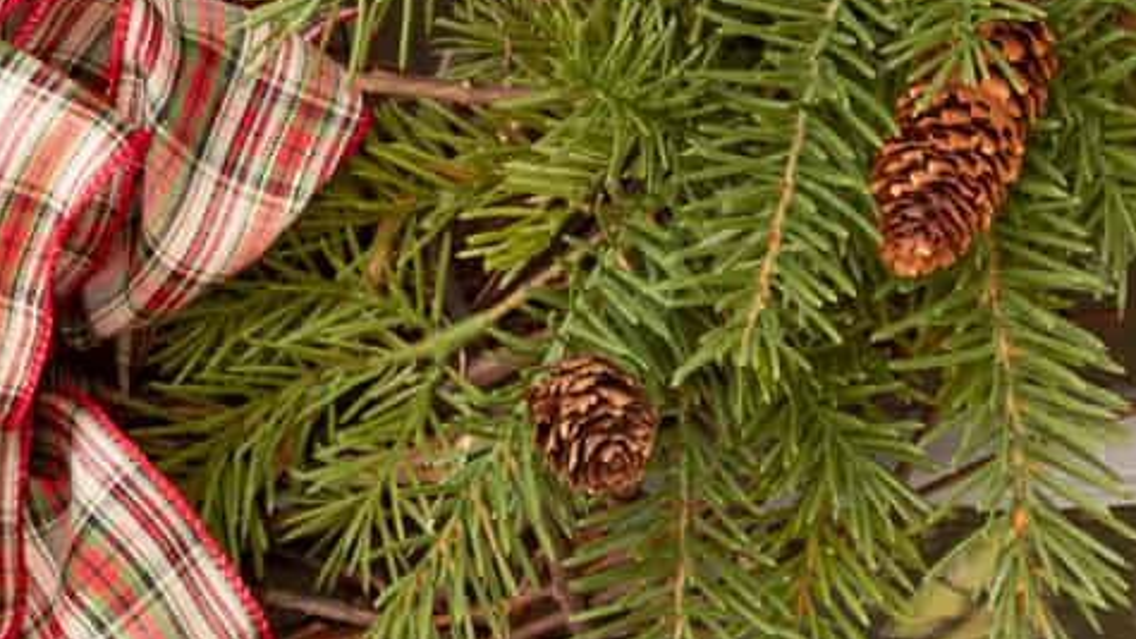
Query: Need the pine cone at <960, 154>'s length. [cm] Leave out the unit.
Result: 4.6
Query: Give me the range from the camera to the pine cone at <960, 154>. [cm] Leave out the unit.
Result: 93.2
